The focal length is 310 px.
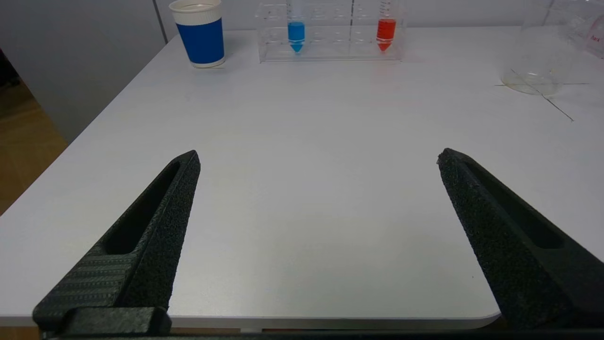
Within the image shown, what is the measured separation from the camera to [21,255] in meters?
0.246

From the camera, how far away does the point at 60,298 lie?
0.063 meters

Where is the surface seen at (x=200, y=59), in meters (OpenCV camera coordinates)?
(-0.158, -0.175, 0.490)

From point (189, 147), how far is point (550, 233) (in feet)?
1.078

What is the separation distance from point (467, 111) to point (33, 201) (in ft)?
1.610

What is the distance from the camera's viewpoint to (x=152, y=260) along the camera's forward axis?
3.07 inches

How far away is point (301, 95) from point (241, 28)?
0.332 m

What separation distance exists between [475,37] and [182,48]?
0.566 m

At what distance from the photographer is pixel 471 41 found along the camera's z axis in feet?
1.869

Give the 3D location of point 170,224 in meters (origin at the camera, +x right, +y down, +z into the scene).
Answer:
(-0.038, 0.017, 0.090)

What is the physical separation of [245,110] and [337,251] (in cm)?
23.7

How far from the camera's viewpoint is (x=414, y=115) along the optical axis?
37.9cm

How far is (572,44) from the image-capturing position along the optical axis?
0.380m

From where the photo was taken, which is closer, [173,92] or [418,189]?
[418,189]

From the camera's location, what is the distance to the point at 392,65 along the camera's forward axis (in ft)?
1.616

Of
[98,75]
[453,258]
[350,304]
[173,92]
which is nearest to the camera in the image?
[350,304]

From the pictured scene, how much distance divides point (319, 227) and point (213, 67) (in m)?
0.369

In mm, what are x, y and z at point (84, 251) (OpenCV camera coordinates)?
(-174, 68, 244)

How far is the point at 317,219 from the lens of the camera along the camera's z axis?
26.2cm

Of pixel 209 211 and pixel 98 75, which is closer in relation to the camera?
pixel 209 211

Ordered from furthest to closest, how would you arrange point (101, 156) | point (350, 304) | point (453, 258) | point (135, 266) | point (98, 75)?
point (98, 75) → point (101, 156) → point (453, 258) → point (350, 304) → point (135, 266)

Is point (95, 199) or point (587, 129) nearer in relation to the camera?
point (95, 199)

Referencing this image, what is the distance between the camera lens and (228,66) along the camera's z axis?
50.8cm
